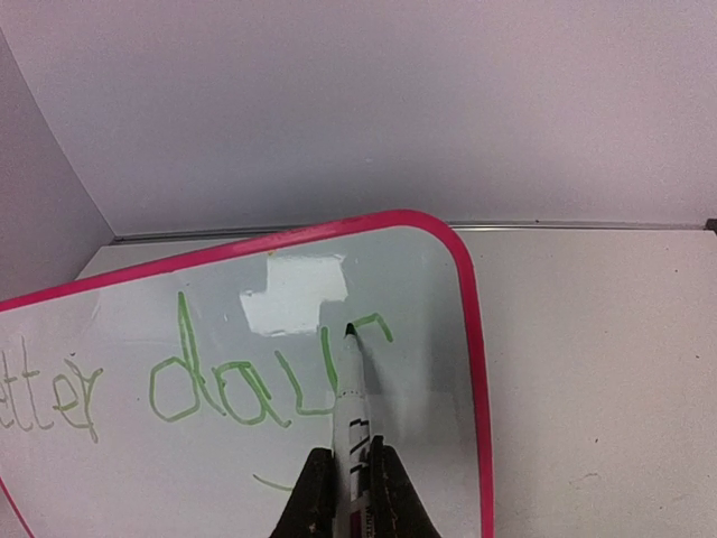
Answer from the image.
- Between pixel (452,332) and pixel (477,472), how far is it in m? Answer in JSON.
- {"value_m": 0.064}
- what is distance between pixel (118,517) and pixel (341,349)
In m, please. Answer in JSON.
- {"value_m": 0.176}
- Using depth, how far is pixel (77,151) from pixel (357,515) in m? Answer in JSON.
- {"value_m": 0.822}
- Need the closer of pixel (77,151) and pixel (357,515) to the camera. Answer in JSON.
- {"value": "pixel (357,515)"}
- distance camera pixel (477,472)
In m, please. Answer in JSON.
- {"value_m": 0.139}
